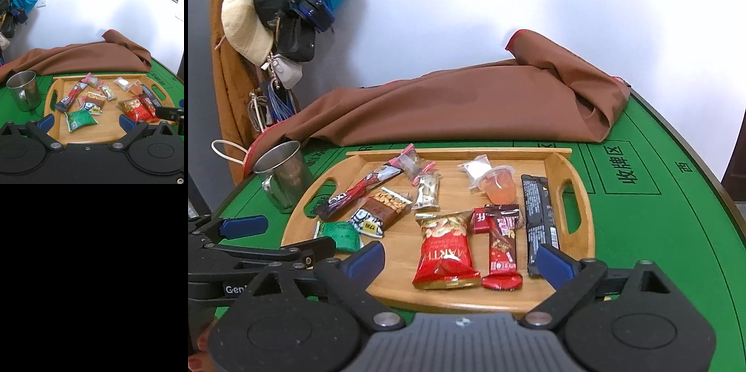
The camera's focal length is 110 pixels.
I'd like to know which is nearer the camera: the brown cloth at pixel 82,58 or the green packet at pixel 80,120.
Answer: green packet
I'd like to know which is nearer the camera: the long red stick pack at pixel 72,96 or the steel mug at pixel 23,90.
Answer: steel mug
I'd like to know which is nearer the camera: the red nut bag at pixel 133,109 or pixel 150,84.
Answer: red nut bag at pixel 133,109
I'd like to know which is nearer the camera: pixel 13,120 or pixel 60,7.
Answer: pixel 13,120
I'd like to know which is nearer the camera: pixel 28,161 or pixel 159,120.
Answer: pixel 28,161
